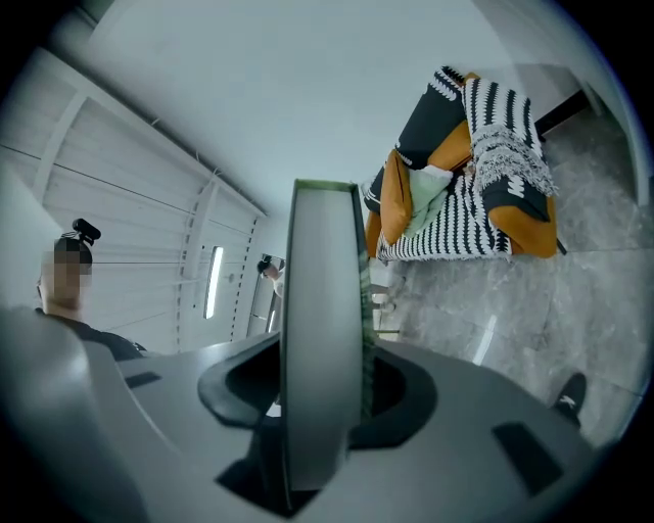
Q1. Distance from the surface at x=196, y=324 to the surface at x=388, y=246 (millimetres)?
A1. ~3281 millimetres

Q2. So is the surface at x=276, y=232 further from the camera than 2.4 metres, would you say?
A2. yes

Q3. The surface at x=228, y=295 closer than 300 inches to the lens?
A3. yes

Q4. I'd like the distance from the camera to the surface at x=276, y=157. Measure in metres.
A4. ~1.324 metres

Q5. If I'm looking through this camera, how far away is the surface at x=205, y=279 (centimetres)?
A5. ~236.3 centimetres

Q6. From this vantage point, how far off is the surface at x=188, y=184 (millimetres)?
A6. ~1491 millimetres

